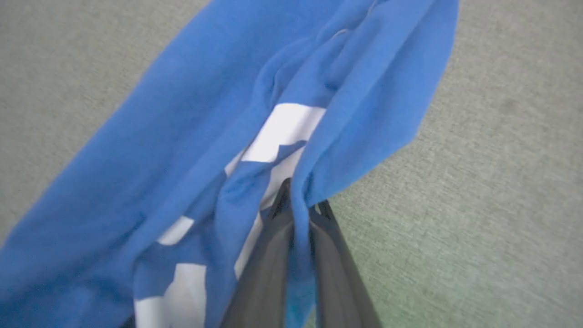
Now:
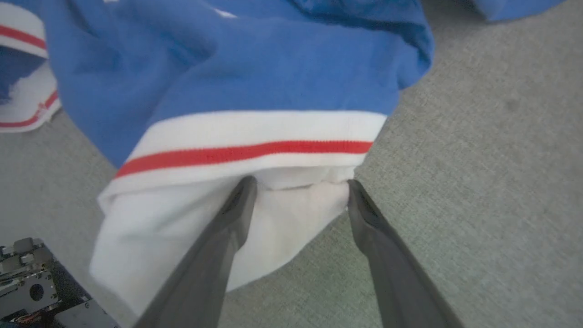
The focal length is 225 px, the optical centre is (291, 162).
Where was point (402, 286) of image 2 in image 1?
on the gripper
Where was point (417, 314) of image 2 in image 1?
on the gripper
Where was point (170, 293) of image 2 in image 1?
on the gripper
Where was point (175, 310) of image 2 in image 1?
on the gripper
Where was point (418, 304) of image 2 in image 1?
on the gripper
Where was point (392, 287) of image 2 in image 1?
on the gripper
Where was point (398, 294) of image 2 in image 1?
on the gripper
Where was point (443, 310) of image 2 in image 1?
on the gripper
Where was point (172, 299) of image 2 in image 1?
on the gripper
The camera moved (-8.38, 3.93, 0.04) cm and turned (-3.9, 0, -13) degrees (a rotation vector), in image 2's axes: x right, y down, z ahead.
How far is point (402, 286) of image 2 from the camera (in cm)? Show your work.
Match in image 1: it moves with the camera, so can't triangulate
Depth by eye ≈ 6.1 cm
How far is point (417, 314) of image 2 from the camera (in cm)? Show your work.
Match in image 1: it moves with the camera, so can't triangulate
Depth by eye ≈ 5.5 cm
